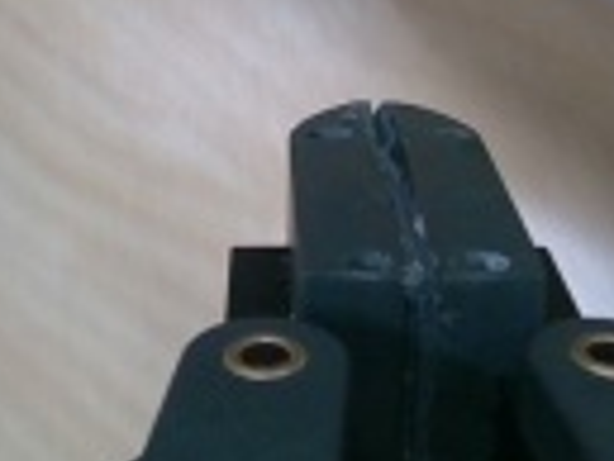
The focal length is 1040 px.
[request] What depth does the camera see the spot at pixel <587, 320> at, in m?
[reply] 0.079 m
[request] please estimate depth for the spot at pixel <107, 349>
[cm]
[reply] 18.1 cm
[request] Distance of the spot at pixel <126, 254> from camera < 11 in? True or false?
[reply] true
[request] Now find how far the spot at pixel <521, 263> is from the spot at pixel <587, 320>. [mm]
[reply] 6 mm
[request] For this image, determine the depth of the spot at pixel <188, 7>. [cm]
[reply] 20.6 cm
